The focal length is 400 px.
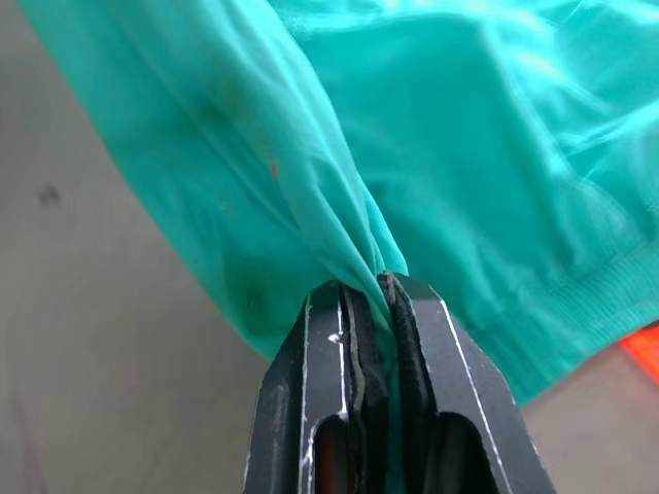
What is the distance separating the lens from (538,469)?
5.3cm

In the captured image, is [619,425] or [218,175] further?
[619,425]

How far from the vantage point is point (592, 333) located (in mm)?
122

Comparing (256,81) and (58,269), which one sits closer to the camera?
(256,81)

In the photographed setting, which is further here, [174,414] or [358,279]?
[174,414]

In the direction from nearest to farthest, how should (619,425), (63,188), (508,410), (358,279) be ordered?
(508,410) < (358,279) < (619,425) < (63,188)

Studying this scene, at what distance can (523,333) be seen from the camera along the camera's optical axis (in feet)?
0.385

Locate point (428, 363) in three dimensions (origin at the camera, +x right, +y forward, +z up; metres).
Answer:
(0.016, 0.063, -0.019)

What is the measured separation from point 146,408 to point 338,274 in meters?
0.110

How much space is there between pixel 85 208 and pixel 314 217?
0.475ft

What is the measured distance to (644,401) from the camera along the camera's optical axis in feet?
0.463

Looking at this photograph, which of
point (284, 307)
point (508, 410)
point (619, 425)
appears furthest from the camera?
point (619, 425)

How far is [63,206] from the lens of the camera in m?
0.179

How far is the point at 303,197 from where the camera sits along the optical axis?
82 millimetres

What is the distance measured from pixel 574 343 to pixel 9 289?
211 millimetres

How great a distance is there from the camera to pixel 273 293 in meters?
0.108

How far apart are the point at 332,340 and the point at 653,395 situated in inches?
5.58

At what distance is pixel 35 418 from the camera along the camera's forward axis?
0.147 m

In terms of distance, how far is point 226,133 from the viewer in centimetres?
9.9

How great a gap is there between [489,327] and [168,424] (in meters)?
0.117

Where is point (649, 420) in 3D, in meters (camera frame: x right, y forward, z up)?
(0.114, 0.142, -0.063)

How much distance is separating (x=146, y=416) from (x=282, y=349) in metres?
0.108

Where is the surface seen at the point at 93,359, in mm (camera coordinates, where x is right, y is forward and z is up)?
(-92, 154, -45)
